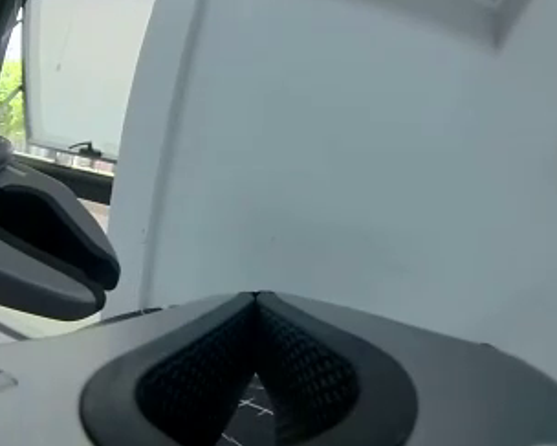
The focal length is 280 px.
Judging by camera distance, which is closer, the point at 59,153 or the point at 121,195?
the point at 121,195

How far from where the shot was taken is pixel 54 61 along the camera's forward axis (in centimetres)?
85.9

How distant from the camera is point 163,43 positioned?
535mm

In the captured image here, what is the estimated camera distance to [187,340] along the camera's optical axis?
7.5 cm

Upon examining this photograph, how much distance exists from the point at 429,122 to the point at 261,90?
1.586ft

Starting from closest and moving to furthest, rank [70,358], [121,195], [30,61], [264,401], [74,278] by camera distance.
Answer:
1. [70,358]
2. [74,278]
3. [264,401]
4. [121,195]
5. [30,61]

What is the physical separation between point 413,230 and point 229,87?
0.633m

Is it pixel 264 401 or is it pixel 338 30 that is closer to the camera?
pixel 264 401

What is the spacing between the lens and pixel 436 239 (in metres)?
0.776

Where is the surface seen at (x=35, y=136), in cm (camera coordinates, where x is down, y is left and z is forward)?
(-36.3, 118.6, 101.3)

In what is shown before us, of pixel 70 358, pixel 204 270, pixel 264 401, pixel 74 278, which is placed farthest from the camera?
pixel 204 270

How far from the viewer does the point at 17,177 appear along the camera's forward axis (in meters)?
0.138

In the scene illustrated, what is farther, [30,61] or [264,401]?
[30,61]

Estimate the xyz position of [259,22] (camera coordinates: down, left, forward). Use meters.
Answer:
(-0.507, 0.043, 0.584)

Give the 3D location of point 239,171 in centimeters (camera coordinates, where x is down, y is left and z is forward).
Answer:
(-12.5, 9.7, 66.6)

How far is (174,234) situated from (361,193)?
494 millimetres

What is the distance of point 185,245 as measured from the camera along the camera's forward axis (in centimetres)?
68.9

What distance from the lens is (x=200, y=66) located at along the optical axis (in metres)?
0.594

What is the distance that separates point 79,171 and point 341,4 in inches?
43.24

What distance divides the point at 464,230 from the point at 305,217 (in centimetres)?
50.9

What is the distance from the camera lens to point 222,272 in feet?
2.351

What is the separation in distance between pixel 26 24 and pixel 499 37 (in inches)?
75.31

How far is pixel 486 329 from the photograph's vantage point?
2.369 ft
